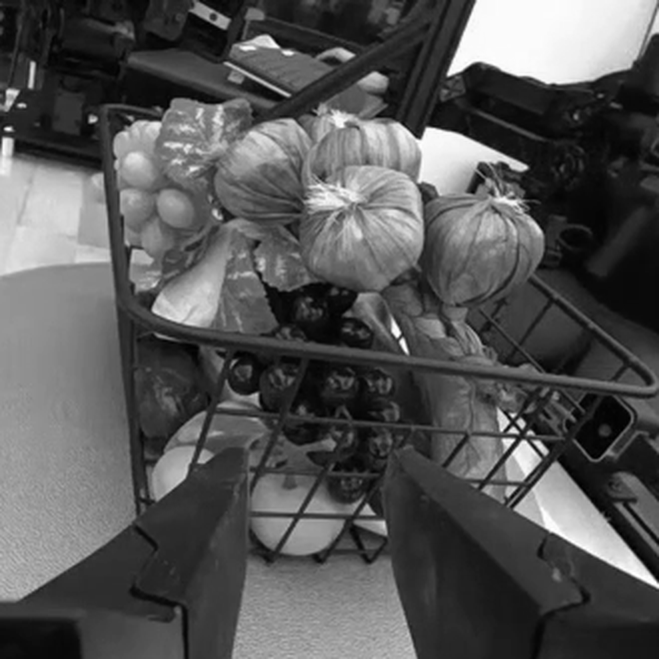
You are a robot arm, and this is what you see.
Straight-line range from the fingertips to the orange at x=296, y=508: 18.8 cm.
